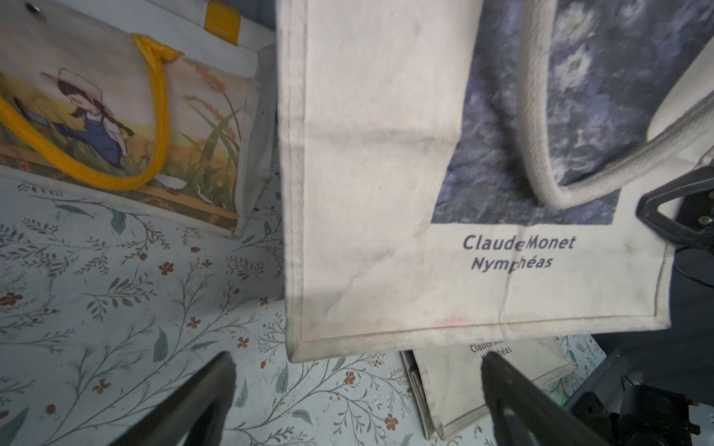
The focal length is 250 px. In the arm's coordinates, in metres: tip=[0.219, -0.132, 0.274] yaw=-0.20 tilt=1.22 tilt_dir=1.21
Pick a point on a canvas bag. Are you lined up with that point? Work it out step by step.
Canvas bag: at (398, 200)
Going straight down, the gripper lands at: (264, 423)
Offset right in the image ≈ 0.015 m
Offset up in the image ≈ 0.070 m
Image right, in the arm's axes = (cos(yaw), sin(yaw)) = (cos(-0.20), sin(-0.20)) = (0.980, -0.199)
Image up, in the arm's axes = (-sin(yaw), cos(yaw)) = (0.199, 0.980)
Move = offset right × image right + offset up × image up = 0.015 × (0.980, -0.199) + 0.070 × (0.199, 0.980) = (0.029, 0.066) m
Target = tip + move = (0.219, -0.132) + (0.029, 0.066) = (0.248, -0.066) m
Length of the move = √(0.029² + 0.066²) = 0.072 m
Lined up (within 0.02 m)? 0.072 ≥ 0.02, so no
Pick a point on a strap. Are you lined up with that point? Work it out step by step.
Strap: at (157, 53)
Going straight down, the gripper lands at: (264, 423)
Offset right in the image ≈ -0.163 m
Offset up in the image ≈ 0.205 m
Image right, in the arm's axes = (cos(yaw), sin(yaw)) = (cos(-0.20), sin(-0.20)) = (0.980, -0.199)
Image up, in the arm's axes = (-sin(yaw), cos(yaw)) = (0.199, 0.980)
Move = offset right × image right + offset up × image up = -0.163 × (0.980, -0.199) + 0.205 × (0.199, 0.980) = (-0.119, 0.233) m
Target = tip + move = (0.219, -0.132) + (-0.119, 0.233) = (0.100, 0.101) m
Length of the move = √((-0.119)² + 0.233²) = 0.262 m
Lined up (within 0.02 m)? 0.262 ≥ 0.02, so no
